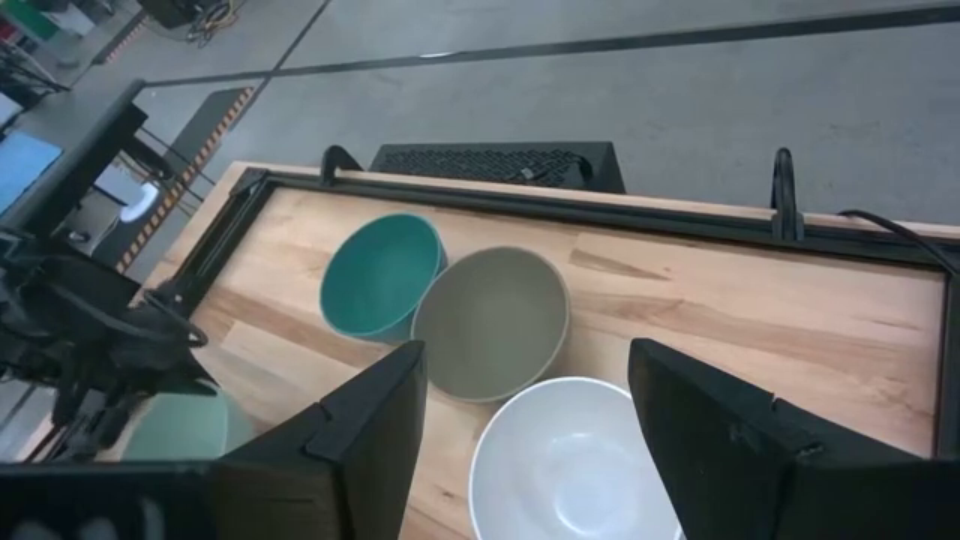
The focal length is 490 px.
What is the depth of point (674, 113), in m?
1.672
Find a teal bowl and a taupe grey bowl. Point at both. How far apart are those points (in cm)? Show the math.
Teal bowl: at (387, 261), depth ≈ 57.6 cm
Taupe grey bowl: at (491, 320), depth ≈ 47.8 cm
Offset across the image ≈ 13.4 cm
Depth offset = 57.6 − 47.8 = 9.8 cm
Straight-line distance = √(offset across the image² + depth offset²) = √(13.4² + 9.8²) = 16.6 cm
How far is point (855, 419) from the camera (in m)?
0.347
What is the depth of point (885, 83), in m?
1.407
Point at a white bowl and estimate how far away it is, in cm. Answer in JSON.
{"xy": [564, 479], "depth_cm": 39.2}
